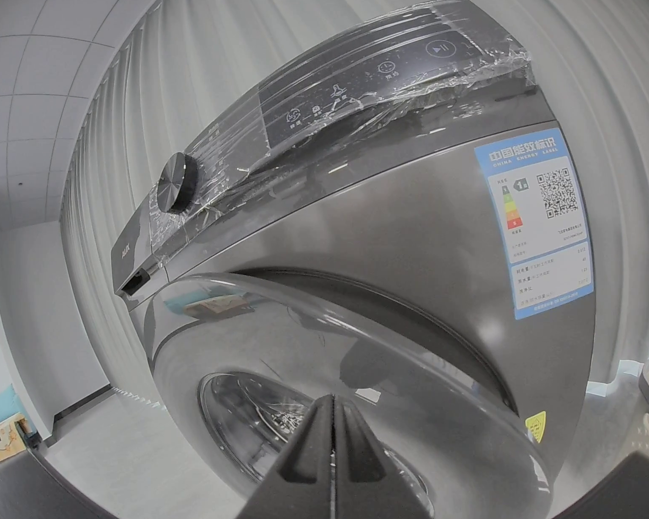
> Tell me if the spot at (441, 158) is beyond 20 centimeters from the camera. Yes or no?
No.
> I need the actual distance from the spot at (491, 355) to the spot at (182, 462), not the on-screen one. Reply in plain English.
distance from the spot at (491, 355) to the spot at (182, 462) is roughly 135.5 centimeters
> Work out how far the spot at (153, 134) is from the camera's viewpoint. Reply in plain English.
As far as I can tell, the spot at (153, 134) is 78.6 centimeters from the camera.
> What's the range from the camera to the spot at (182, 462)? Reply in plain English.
Measured from the camera, the spot at (182, 462) is 68.1 centimeters away.
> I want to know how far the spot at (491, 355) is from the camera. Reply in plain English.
The distance between the lens and the spot at (491, 355) is 11.8 centimeters.
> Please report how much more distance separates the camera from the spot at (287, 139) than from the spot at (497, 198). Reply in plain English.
From the viewpoint, the spot at (287, 139) is farther than the spot at (497, 198) by approximately 3.2 centimeters.
